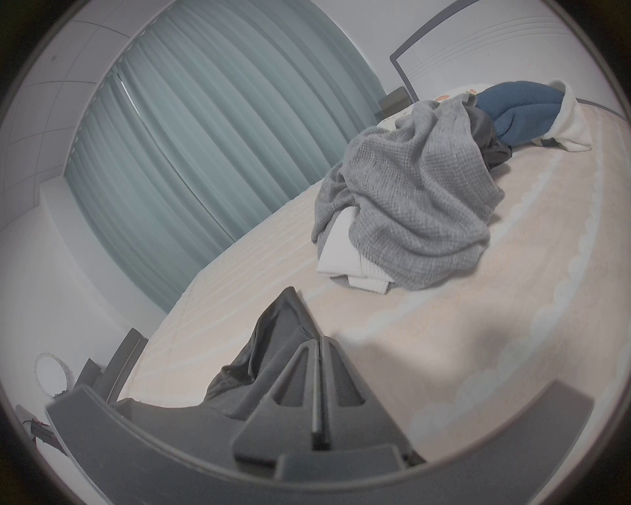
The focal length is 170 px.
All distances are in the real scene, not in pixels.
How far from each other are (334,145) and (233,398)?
1.380 meters

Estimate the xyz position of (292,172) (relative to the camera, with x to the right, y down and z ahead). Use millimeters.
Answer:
(-168, -591, 1176)

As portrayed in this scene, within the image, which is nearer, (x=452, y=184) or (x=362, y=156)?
(x=452, y=184)

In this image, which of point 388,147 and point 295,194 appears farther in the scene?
point 295,194

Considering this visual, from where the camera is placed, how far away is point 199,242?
4.470 ft

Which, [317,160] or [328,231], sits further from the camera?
[317,160]

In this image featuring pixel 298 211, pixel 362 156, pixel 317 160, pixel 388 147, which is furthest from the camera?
pixel 317 160

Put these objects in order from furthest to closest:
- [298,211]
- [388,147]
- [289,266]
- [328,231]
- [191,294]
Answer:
[191,294] → [298,211] → [289,266] → [328,231] → [388,147]

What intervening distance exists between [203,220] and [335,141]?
4.046 feet

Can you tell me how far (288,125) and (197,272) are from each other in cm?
156.6

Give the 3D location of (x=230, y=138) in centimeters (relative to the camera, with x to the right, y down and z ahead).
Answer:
(-61.5, -83.0, 102.3)

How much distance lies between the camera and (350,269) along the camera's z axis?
152 millimetres

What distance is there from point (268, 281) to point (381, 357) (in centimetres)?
23.7

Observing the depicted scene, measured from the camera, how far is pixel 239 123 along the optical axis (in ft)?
3.216

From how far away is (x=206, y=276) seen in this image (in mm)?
825

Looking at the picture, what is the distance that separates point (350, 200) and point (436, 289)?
0.462 feet

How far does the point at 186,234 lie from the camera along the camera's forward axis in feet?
4.326

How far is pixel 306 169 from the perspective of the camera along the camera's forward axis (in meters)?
1.178

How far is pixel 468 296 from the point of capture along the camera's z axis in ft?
0.305

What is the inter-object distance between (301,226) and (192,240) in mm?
1408

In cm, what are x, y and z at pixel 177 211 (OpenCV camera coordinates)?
(-120.1, -36.2, 121.6)

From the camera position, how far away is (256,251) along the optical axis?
1.728ft

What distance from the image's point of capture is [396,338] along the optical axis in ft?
0.349
